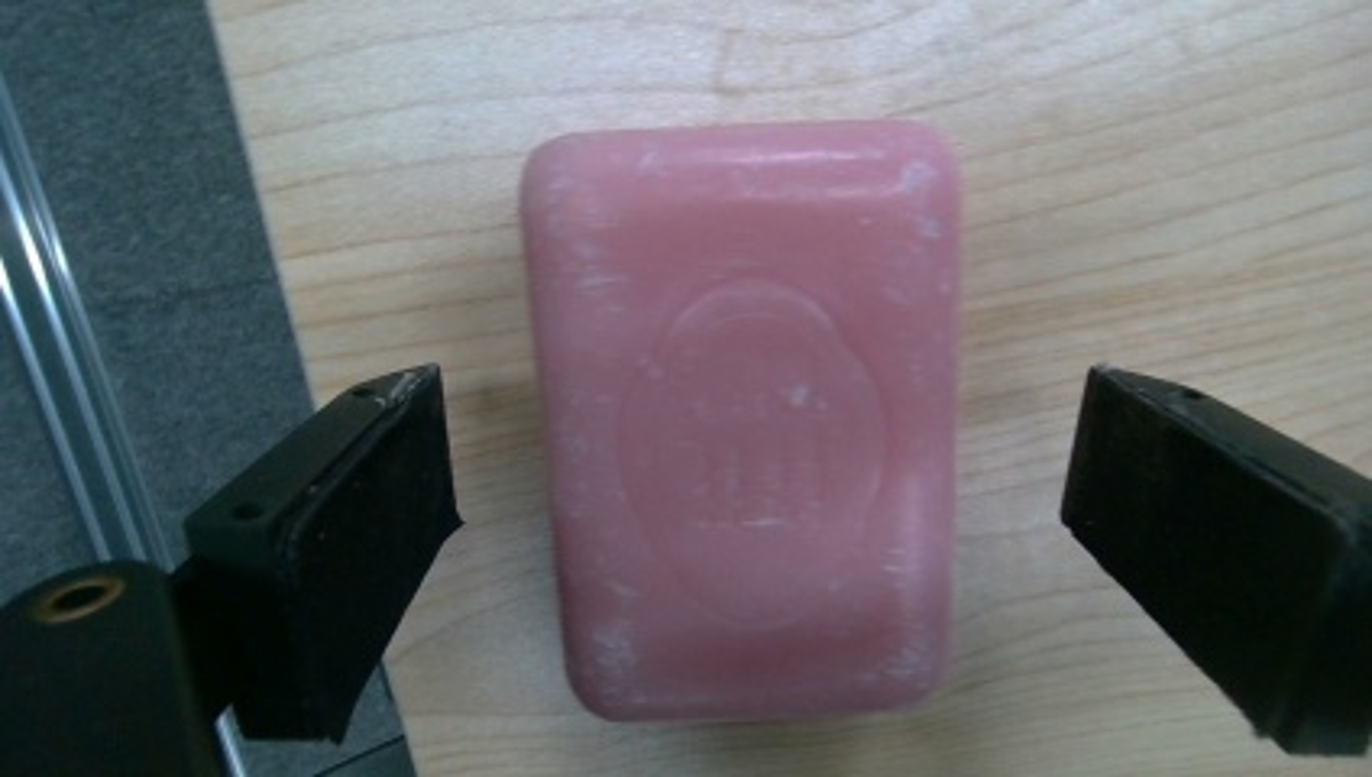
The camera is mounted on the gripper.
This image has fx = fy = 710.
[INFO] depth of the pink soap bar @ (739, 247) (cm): 8
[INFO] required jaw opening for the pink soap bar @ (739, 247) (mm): 48
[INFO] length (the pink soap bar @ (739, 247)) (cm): 7
